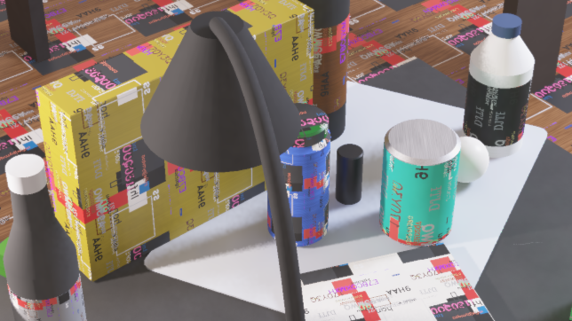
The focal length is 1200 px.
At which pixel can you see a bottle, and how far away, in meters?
(44, 285), 0.967 meters

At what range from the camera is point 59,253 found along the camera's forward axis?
96.5cm

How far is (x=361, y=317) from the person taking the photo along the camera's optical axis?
1.107 meters

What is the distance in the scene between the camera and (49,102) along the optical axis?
1.062m

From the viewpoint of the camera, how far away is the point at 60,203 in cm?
113.9

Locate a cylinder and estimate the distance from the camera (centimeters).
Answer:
[349,174], 122.6 centimeters

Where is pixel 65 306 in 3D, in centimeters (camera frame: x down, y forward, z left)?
(12.1, 99.1, 18.3)

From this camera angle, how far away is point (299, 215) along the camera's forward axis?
3.831 feet

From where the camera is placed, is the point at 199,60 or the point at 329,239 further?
the point at 329,239

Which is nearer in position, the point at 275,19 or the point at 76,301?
the point at 76,301

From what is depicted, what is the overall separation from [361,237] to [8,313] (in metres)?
0.356

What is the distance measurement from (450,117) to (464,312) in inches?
12.94

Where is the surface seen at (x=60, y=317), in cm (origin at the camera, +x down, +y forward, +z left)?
(13.1, 99.4, 18.7)

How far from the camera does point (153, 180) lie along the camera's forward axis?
1147 mm

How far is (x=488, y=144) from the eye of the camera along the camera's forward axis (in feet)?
4.293

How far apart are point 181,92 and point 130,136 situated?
21.7cm

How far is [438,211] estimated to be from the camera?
3.847 feet

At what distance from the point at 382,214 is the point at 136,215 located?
246mm

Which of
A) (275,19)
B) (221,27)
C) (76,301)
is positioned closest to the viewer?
(221,27)
